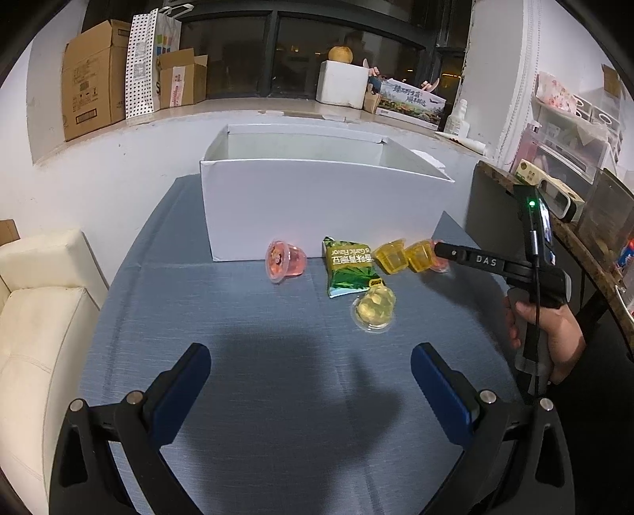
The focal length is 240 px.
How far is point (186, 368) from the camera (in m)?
0.08
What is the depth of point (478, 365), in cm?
20.5
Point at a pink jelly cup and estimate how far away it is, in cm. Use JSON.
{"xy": [285, 260], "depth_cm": 24.2}
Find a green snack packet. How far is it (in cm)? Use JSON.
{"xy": [348, 260], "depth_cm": 26.1}
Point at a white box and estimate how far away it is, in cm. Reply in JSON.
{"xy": [342, 84], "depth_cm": 68.4}
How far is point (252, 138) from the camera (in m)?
0.35
